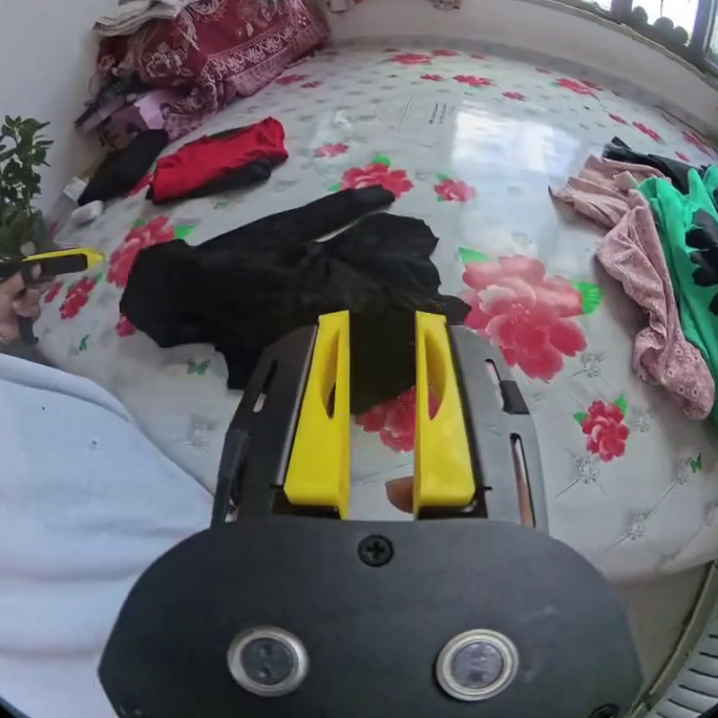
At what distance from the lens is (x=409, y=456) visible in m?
0.322

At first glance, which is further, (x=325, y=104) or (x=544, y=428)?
(x=325, y=104)

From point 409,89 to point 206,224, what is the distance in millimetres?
774

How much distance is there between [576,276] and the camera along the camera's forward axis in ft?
1.230

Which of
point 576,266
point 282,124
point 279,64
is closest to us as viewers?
point 576,266

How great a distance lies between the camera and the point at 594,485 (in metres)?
0.272

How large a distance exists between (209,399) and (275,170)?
516 mm

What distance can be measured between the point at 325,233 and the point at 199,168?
1.365 ft

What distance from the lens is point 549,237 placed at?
40.9 cm

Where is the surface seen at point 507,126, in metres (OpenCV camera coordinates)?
(0.393, -0.597, 0.555)

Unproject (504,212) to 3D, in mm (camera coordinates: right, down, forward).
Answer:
(259, -254, 441)

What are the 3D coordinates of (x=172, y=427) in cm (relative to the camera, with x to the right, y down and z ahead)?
(-25.9, 10.2, 36.4)

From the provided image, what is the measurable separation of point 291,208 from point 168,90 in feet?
2.906

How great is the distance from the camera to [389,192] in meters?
0.479

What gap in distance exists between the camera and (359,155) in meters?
0.549

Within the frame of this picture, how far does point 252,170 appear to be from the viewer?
53.1 cm

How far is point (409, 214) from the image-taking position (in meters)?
0.460

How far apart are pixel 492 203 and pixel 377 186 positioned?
21.9cm

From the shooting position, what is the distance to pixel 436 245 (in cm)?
42.3

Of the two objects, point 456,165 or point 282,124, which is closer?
point 456,165

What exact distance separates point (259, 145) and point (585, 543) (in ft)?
3.053

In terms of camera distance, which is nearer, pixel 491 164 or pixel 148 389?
pixel 148 389

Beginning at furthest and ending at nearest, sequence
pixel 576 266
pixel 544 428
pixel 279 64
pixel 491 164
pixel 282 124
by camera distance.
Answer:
pixel 279 64 > pixel 282 124 > pixel 491 164 > pixel 576 266 > pixel 544 428
